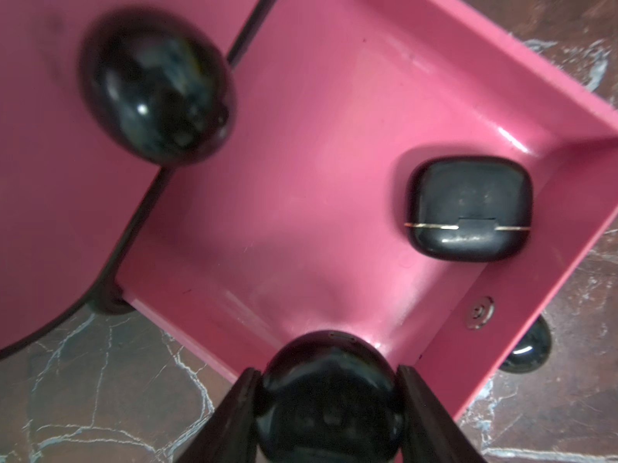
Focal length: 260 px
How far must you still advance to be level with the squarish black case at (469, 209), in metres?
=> 0.038
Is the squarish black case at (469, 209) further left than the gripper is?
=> No.
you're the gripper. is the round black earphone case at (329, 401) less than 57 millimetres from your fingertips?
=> Yes.
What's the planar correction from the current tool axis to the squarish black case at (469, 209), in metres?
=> right by 0.059, up by 0.046
